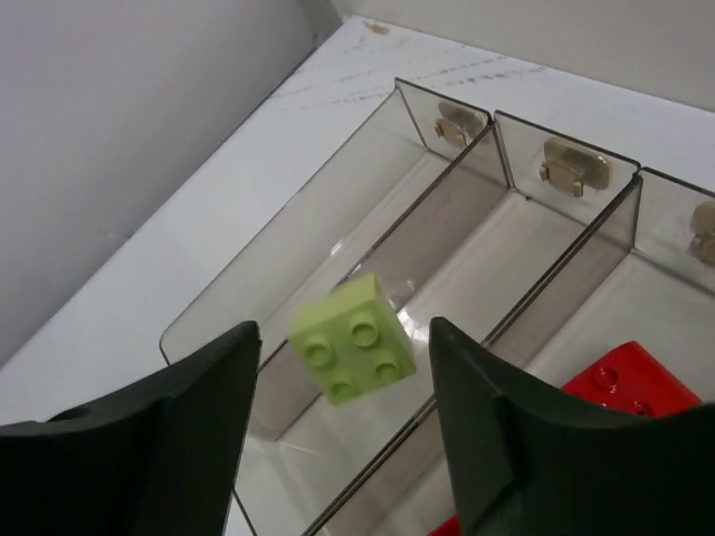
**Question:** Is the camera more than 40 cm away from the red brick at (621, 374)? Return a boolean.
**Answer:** False

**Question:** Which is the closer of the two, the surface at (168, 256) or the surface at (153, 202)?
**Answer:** The surface at (168, 256) is closest.

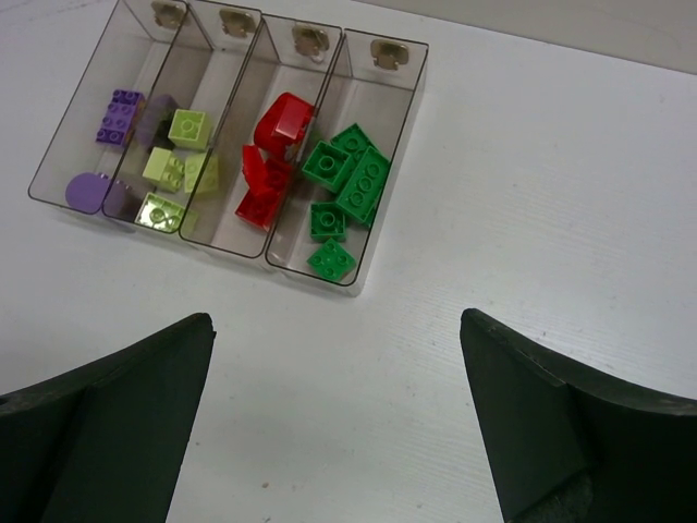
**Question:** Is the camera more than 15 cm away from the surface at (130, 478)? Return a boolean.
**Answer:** False

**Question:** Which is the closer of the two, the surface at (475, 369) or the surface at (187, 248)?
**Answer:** The surface at (475, 369) is closest.

